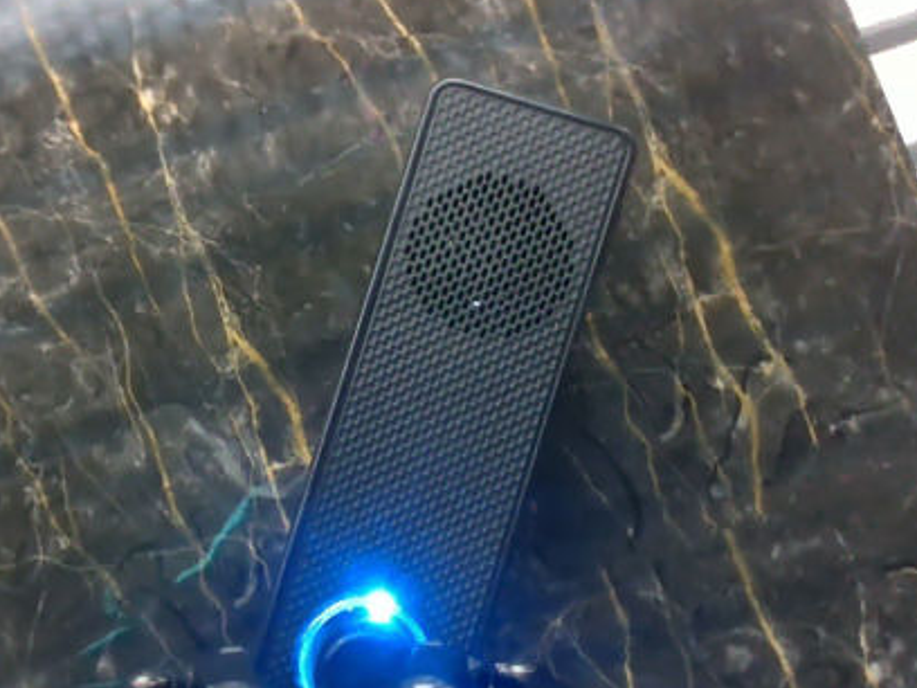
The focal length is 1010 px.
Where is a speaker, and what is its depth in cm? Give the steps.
Position in the image: (515, 172)
Endpoints: (367, 652), (537, 105)
Apparent size = √((537 − 367)² + (652 − 105)²) = 573 px
Physical size ≈ 15.1 cm
Distance from the camera = focal length × physical size ÷ apparent size = 1010 × 15.1 ÷ 573 = 26.6 cm
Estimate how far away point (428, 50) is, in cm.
32.4
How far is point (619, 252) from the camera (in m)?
0.322
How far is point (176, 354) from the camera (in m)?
0.326
